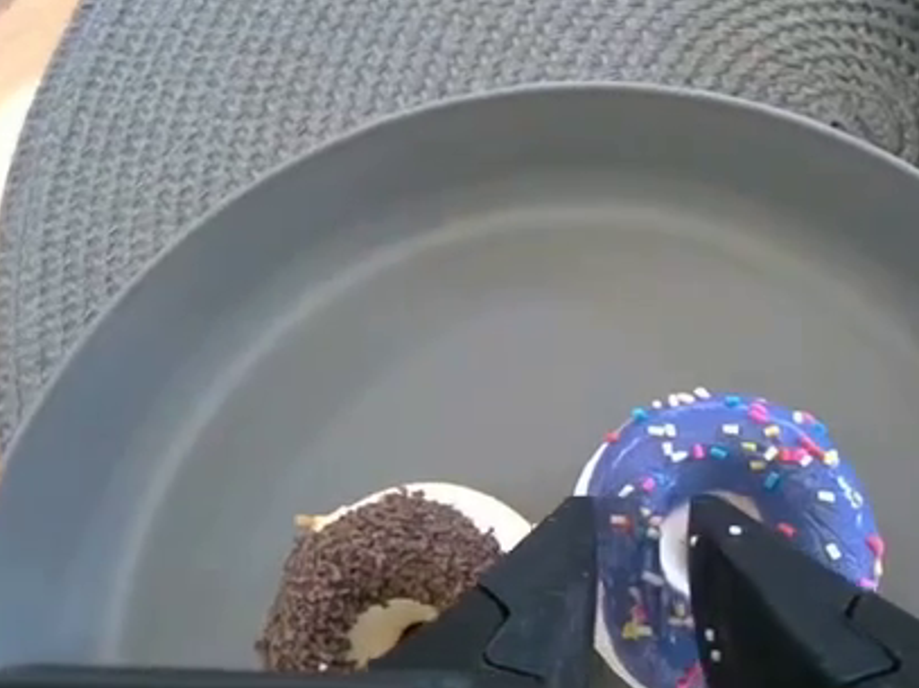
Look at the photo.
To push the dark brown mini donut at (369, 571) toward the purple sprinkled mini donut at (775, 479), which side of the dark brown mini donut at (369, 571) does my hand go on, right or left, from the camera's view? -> left
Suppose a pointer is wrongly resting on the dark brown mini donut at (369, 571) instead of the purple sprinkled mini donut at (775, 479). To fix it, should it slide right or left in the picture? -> right
